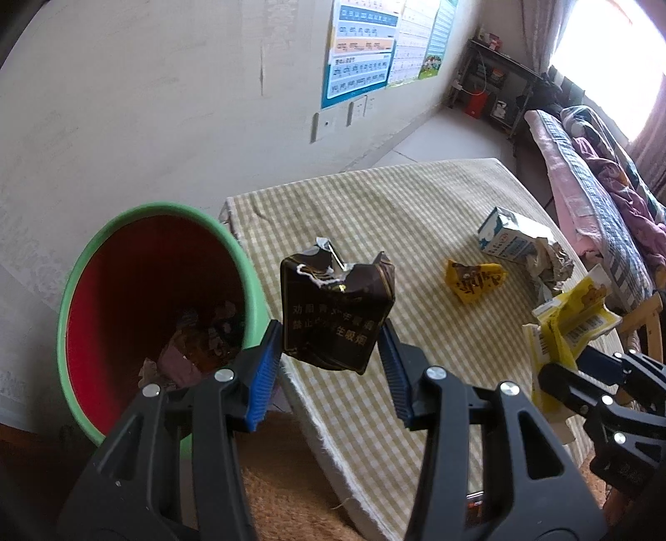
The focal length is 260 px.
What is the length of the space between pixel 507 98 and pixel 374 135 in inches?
73.75

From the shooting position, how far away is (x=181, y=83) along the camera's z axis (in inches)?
9.65

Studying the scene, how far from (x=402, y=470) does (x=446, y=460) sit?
0.164 metres

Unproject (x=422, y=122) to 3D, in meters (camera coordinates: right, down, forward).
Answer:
(0.604, -0.925, 1.441)

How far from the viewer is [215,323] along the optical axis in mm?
359

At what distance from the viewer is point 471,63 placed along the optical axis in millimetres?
1499

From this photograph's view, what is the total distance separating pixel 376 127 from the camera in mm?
916

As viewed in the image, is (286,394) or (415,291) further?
(415,291)

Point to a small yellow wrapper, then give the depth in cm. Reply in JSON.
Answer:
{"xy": [475, 283], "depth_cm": 23.5}

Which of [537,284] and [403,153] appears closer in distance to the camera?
[537,284]

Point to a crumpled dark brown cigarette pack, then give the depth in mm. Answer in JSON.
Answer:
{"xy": [337, 312], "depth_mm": 107}

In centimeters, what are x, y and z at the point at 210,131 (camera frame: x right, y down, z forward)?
(-19.8, -21.6, 35.0)

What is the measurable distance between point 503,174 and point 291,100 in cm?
46.4

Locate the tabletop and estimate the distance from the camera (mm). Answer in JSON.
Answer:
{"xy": [416, 217], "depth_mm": 299}

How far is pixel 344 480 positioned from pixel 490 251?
0.961 ft

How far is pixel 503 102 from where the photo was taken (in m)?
1.586

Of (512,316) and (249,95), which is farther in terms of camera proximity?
(249,95)

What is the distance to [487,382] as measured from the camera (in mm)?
195

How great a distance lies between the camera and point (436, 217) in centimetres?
30.8

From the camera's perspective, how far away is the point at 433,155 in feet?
4.097
